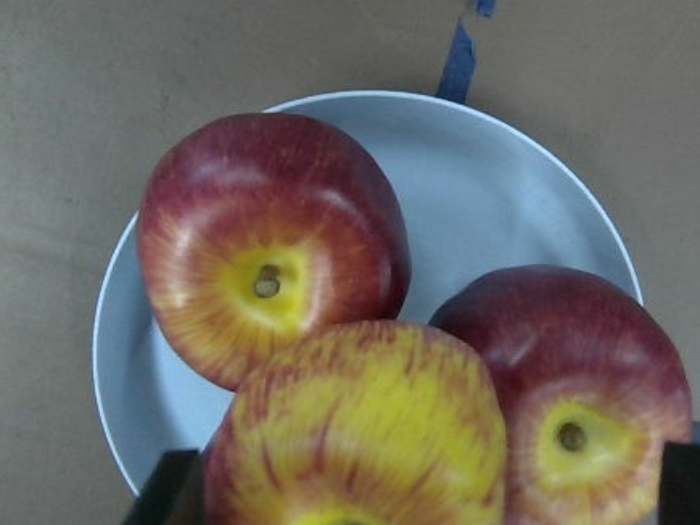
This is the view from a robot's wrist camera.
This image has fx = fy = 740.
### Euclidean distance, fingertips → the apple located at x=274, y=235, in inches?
2.6in

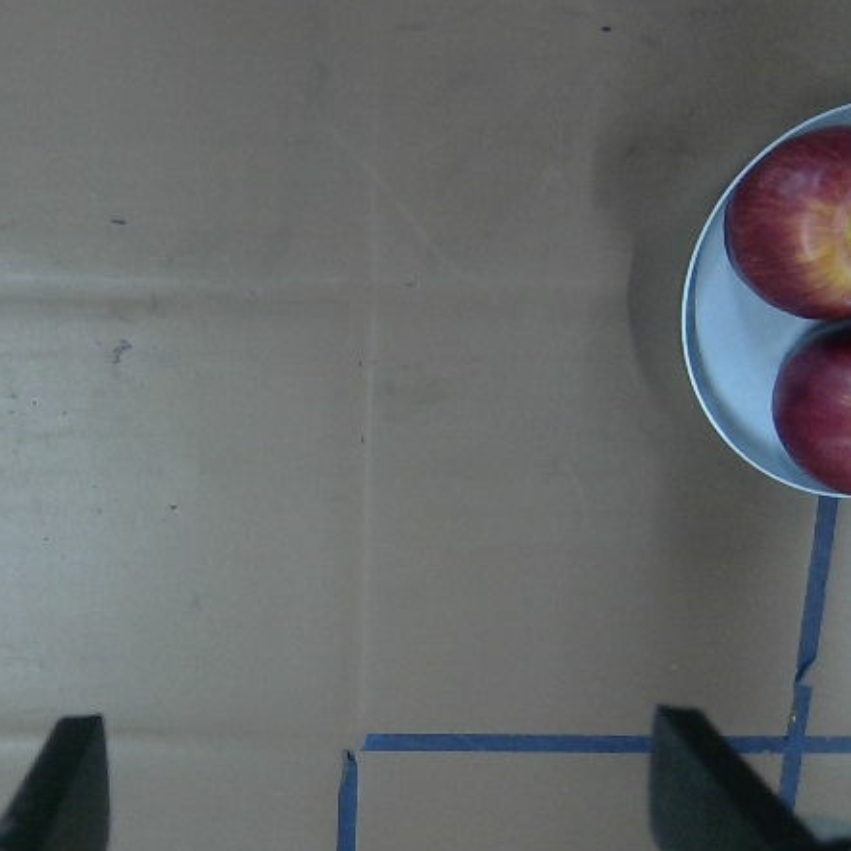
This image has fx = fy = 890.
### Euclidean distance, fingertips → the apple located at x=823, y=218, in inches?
11.6in

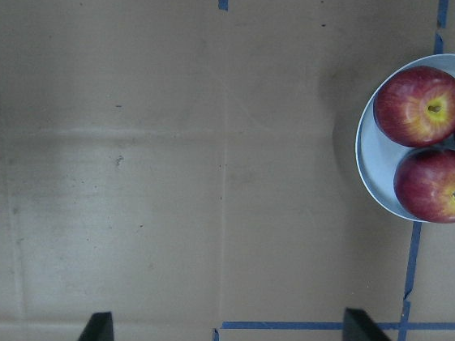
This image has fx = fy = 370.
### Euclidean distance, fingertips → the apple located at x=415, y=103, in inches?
11.7in

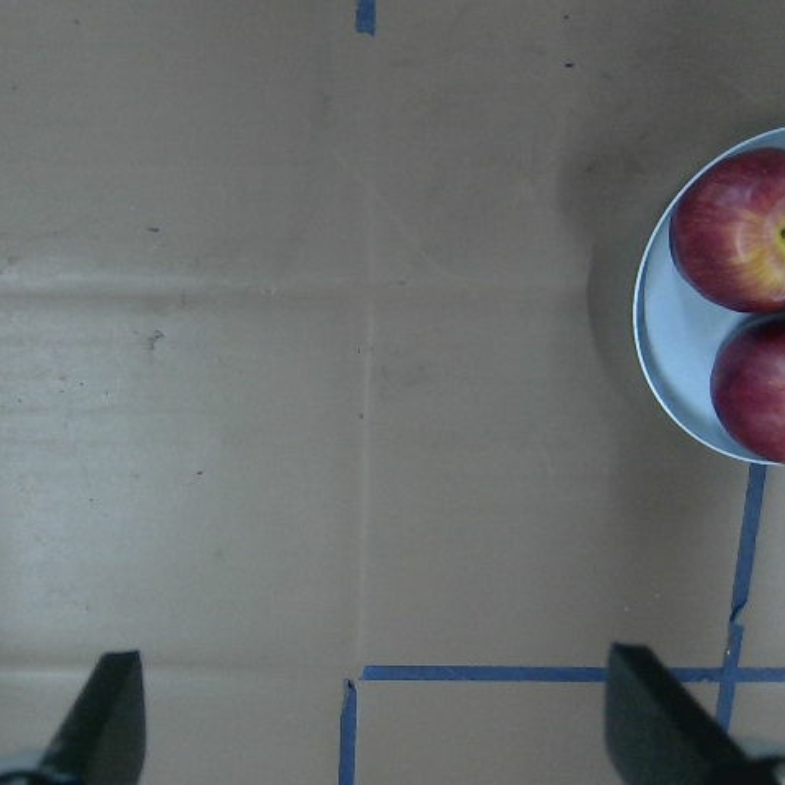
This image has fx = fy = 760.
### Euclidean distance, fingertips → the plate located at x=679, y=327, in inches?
12.9in

